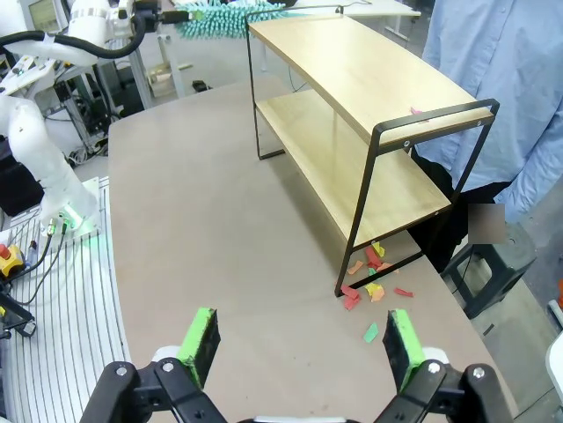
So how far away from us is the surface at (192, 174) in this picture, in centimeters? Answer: 76 cm
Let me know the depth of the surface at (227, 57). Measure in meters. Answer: 2.87 m
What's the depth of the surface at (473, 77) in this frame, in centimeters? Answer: 48 cm
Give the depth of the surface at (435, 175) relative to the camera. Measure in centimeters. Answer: 77 cm
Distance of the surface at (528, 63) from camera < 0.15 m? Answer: no
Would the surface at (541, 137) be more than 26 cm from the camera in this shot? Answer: yes
